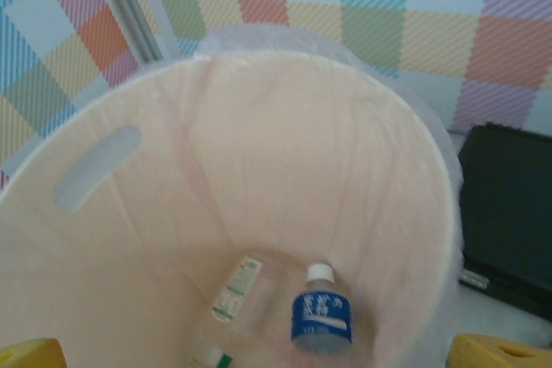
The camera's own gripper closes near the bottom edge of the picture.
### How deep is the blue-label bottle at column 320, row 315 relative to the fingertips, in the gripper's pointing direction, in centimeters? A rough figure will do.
about 24 centimeters

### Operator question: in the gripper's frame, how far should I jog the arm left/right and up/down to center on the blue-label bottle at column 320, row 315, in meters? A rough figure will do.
right by 0.07 meters; down by 0.19 meters

